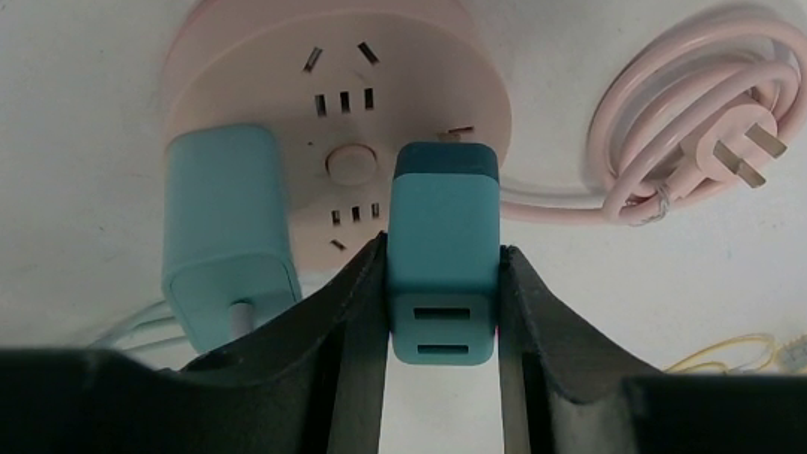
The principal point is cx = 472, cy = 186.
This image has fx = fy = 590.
1. Can you work out the 3D position of the light-blue plug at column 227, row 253 relative to the camera? Please use x right, y down, z forward and give the numbers in centimeters.
(-5.1, 1.4, 12.2)
2. What are the coordinates, in centimeters, of the round pink socket hub in a camera-centered frame with axes x right, y down, z forward?
(-3.2, -3.3, 14.2)
